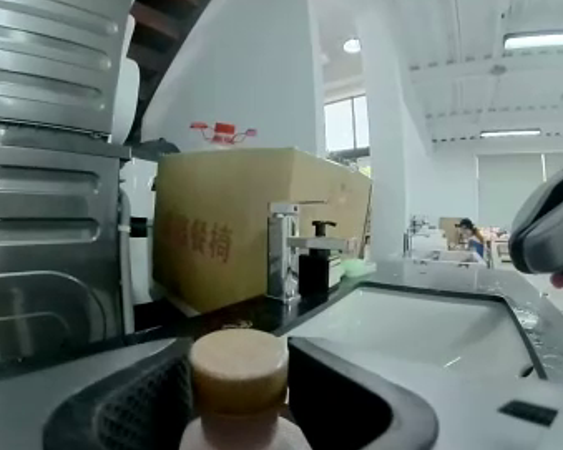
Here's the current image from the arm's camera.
1. Give an estimate of the distance between the tan cap located at (238,367) and the surface at (346,145). Measure in cm.
~498.0 cm
2. Give an estimate of the distance between the surface at (442,120) and the surface at (303,201). Measure in cm.
~537.5 cm
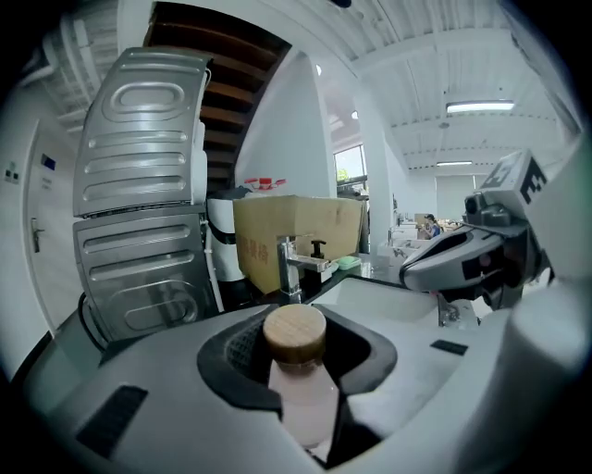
3. Give an estimate of the distance between the round wooden cap located at (295,334) and the surface at (230,136). Measure in cm.
~208.1 cm
4. Give an estimate of the distance between the surface at (265,113) and the surface at (273,238). Measure in cm.
~171.3 cm
